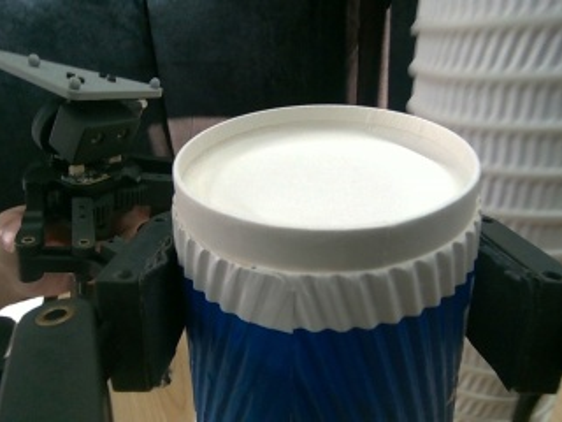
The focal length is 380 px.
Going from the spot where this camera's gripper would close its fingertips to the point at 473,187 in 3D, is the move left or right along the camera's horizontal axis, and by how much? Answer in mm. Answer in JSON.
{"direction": "right", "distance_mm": 22}

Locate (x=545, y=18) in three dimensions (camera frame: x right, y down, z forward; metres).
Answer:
(0.077, -0.056, 0.110)

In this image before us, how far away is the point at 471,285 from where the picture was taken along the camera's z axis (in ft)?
0.243

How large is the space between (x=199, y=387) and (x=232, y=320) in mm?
24

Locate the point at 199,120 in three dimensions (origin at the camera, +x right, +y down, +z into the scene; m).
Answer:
(-0.268, -0.298, 1.258)

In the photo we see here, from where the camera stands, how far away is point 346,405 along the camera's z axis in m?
0.063

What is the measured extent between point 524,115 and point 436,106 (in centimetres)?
2.9

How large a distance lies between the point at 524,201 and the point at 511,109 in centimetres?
3.1

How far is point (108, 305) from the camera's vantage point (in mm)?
67

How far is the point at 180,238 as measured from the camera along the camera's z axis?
70 mm

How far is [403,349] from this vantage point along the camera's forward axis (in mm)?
63

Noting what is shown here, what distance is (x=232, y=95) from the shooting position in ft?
4.162

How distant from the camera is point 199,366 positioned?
0.076 meters

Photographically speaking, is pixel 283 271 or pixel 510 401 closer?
pixel 283 271

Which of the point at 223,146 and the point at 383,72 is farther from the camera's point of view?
the point at 383,72

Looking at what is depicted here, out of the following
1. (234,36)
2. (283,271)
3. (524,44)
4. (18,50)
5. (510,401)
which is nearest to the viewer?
(283,271)

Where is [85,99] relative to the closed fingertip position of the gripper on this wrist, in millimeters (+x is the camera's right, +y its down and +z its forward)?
(-113, -65, 88)

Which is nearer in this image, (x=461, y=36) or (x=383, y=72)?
(x=461, y=36)

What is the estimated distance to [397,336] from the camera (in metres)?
0.061

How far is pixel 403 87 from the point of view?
60.15 inches

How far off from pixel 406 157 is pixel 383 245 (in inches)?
1.21

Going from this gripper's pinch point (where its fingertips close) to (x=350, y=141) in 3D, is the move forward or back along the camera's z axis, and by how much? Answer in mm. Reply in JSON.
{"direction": "back", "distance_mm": 24}

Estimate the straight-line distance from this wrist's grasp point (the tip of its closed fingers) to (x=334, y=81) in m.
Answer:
1.393

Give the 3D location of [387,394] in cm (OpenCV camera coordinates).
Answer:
(1.8, 3.1, 6.4)

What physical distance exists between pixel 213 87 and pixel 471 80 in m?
1.198

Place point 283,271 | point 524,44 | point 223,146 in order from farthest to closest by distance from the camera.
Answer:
point 524,44 > point 223,146 > point 283,271

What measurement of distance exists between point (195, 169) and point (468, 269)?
0.056 m
